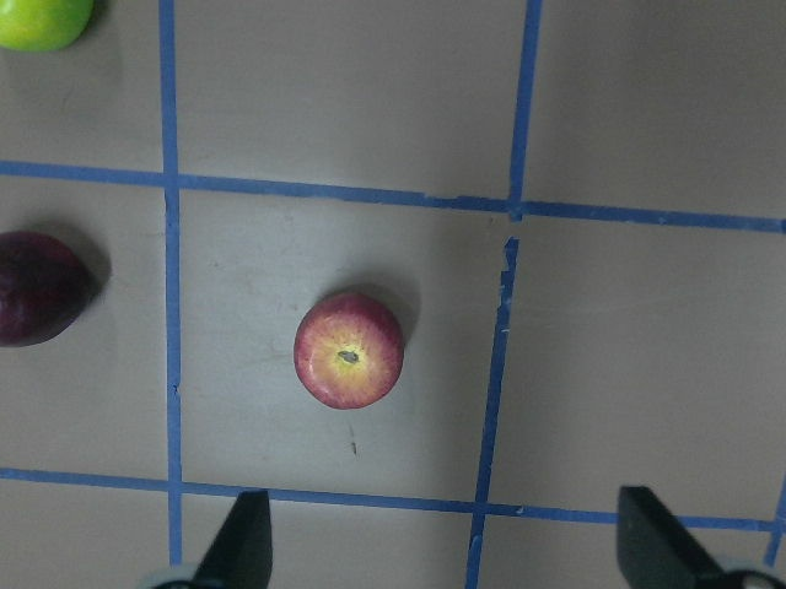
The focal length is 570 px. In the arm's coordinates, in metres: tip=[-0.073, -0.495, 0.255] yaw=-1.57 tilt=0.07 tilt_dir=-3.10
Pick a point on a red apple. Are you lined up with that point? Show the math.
Red apple: pixel (44, 281)
Where the gripper would land: (414, 308)
Gap right in the image: about -0.237 m
Gap up in the image: about 0.032 m
Image right, in the arm's axes = (cos(yaw), sin(yaw)) = (cos(-1.57), sin(-1.57)) = (0.001, -1.000)
Image up, in the arm's axes = (-sin(yaw), cos(yaw)) = (1.000, 0.001)
Move = gap right * image right + gap up * image up = -0.237 * (0.001, -1.000) + 0.032 * (1.000, 0.001) = (0.032, 0.237) m
New position = tip + move = (-0.073, -0.495) + (0.032, 0.237) = (-0.041, -0.258) m
Distance to move = sqrt(0.032^2 + 0.237^2) = 0.239 m
Lined up (within 0.02 m)? 0.239 >= 0.02, so no
